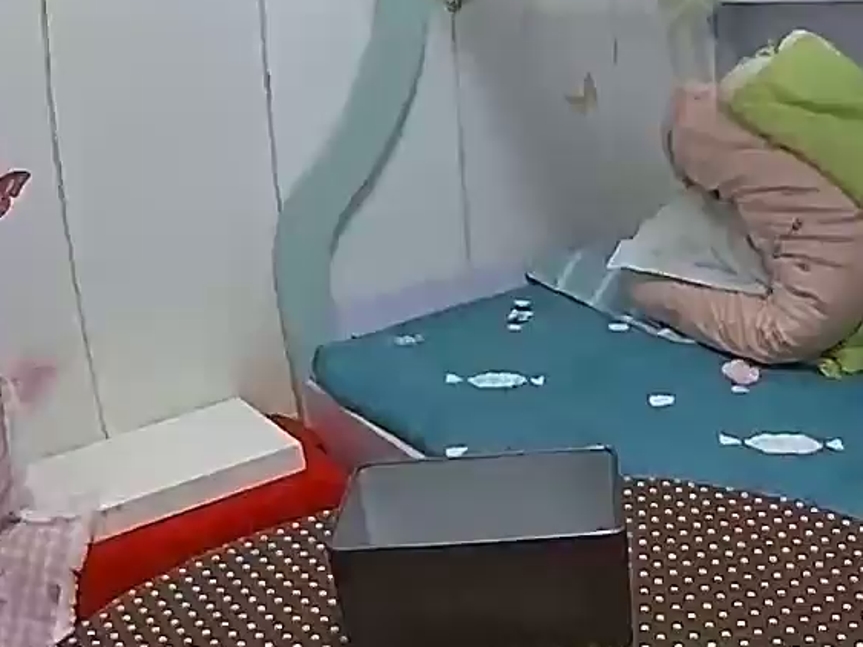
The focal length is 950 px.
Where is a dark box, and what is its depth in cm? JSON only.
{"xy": [508, 552], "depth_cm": 43.7}
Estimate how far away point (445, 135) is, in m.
1.83
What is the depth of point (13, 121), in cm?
133.5
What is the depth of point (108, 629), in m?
0.49
